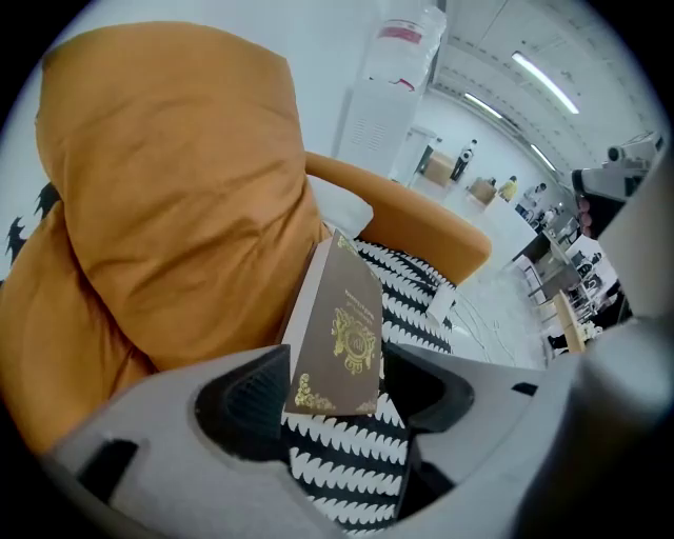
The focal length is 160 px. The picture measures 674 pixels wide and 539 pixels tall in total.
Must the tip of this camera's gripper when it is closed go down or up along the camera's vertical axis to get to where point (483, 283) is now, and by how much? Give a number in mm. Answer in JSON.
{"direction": "down", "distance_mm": 96}

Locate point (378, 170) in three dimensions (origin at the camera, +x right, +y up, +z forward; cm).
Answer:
(20.6, 47.3, 68.3)

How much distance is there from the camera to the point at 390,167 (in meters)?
0.66

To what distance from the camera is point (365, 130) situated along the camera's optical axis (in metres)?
0.57

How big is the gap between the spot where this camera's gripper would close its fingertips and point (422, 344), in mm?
265

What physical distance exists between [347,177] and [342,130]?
489mm

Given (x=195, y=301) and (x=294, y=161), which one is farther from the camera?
(x=294, y=161)

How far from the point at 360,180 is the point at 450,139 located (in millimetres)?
5739

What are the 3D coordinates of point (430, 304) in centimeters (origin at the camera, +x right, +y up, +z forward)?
(21.7, -8.5, 33.1)

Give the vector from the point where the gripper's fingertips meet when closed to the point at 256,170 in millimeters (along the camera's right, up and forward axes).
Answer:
(-93, 159, 35)

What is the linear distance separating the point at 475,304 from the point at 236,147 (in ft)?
5.02

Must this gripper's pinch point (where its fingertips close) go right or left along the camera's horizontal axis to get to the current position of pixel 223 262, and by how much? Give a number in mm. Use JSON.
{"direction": "left", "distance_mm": 110}

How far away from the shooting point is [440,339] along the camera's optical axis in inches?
11.88

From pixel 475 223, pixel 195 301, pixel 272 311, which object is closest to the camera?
pixel 195 301

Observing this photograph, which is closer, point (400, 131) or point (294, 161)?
point (294, 161)

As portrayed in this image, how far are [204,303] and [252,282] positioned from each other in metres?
0.05

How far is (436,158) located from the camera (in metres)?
2.77

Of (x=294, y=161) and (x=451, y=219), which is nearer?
(x=294, y=161)

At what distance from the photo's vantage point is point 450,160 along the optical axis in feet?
9.54

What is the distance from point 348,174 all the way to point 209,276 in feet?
1.23

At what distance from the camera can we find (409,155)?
4.371 feet

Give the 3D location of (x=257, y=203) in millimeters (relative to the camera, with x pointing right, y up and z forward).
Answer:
(-82, 68, 151)

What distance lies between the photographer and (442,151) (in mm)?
3669

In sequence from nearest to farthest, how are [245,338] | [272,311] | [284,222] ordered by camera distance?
[245,338] → [272,311] → [284,222]

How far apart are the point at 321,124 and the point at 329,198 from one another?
458 millimetres

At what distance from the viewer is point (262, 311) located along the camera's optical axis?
0.16m

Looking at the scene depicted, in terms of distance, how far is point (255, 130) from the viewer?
133 millimetres
